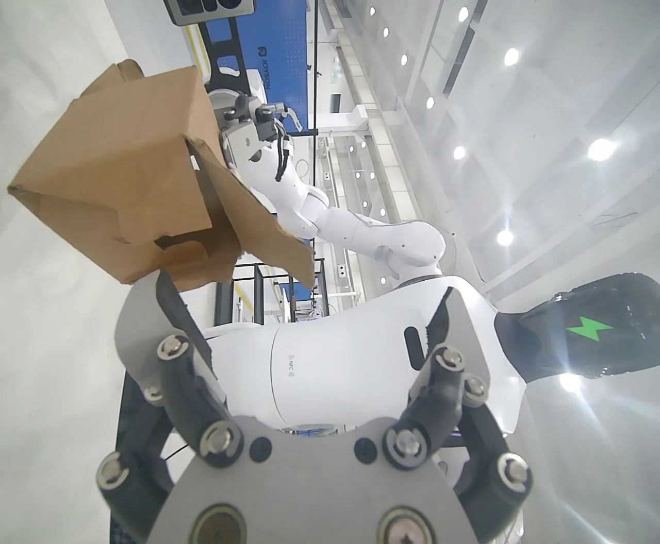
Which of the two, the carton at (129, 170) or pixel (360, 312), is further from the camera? Pixel (360, 312)
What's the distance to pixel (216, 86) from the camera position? 24.2 centimetres
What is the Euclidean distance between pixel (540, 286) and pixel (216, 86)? 473.1 centimetres
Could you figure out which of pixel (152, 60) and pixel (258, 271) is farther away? Pixel (258, 271)
